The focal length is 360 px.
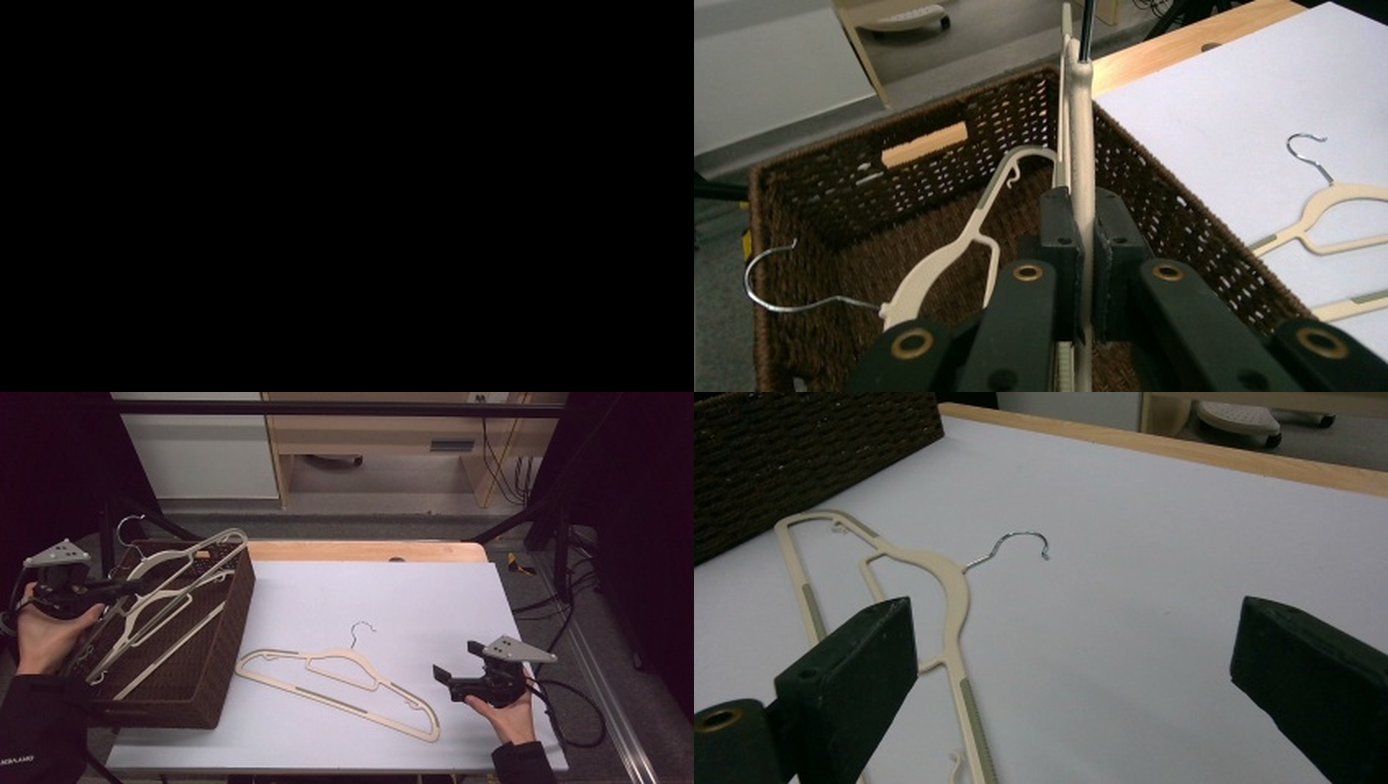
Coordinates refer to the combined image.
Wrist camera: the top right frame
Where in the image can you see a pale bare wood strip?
(924, 143)

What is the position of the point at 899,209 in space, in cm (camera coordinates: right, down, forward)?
(-14.2, 1.4, 35.4)

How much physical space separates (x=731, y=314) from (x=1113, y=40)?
5.696 feet

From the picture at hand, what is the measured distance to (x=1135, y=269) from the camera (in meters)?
0.079

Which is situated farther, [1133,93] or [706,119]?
[706,119]

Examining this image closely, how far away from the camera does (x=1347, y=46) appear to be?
0.545 metres

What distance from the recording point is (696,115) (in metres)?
1.090

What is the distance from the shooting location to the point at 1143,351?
0.245 feet

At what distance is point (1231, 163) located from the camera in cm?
40.8

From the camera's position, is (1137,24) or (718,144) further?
(1137,24)

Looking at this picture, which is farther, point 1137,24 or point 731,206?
point 1137,24

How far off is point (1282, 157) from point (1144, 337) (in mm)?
435

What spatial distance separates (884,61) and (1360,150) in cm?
174.0

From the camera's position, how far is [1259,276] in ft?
0.664

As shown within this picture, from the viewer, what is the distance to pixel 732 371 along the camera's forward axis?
2.660ft

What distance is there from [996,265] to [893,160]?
0.735ft

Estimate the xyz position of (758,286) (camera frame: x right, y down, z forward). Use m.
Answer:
(-0.162, 0.052, 0.202)

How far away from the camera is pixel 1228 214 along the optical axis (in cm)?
36.8
